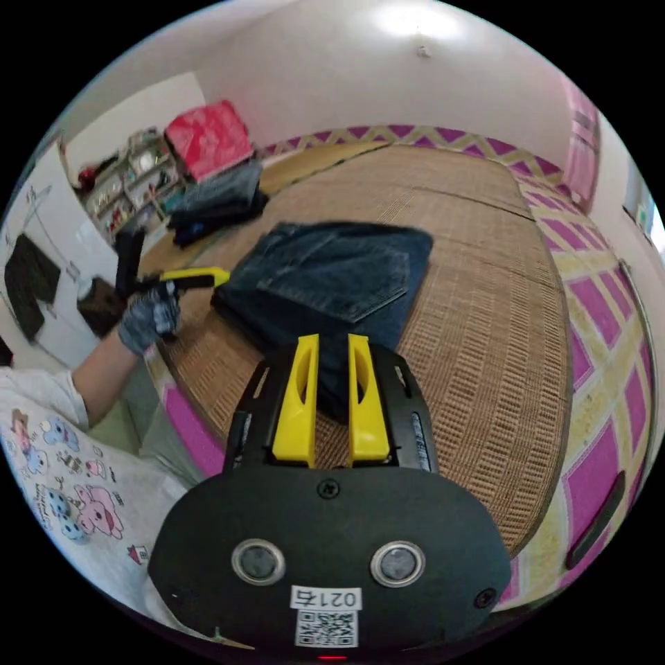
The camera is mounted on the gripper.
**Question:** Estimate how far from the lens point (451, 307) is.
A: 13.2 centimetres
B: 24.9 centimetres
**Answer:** B

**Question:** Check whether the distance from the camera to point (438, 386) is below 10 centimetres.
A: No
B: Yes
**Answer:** A

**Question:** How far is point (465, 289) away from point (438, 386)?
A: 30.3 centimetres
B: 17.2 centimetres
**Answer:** B

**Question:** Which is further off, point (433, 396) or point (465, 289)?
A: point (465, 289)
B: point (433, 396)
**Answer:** A

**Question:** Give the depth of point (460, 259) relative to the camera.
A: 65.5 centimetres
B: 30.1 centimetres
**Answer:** B

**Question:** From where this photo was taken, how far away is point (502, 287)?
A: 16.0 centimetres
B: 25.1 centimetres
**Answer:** B

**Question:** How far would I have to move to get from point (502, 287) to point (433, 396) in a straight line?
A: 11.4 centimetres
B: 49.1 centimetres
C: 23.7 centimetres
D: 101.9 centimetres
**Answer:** C

